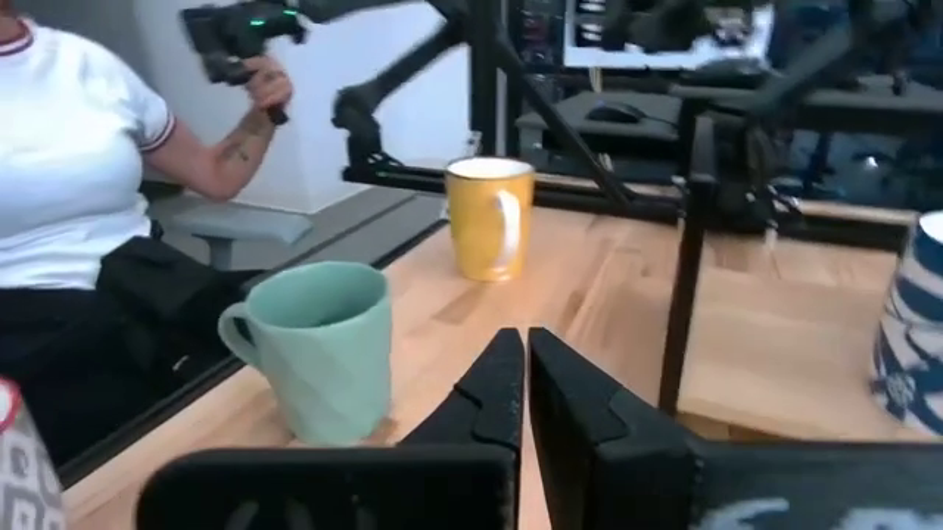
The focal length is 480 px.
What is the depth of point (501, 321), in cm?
45.2
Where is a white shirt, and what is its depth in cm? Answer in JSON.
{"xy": [86, 161], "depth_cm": 55.8}
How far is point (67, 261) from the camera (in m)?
0.558
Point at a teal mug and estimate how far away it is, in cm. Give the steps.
Pixel: (316, 314)
Endpoints: (277, 274), (385, 416)
Span in the image = sqrt((385 - 277)^2 + (416 - 274)^2) = 178 px
True span ≈ 12.1 cm
Distance = focal length * true span / span in the image = 480 * 12.1 / 178 = 32.6 cm
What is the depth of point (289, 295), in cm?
32.2
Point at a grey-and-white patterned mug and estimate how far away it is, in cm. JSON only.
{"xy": [31, 490], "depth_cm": 20.0}
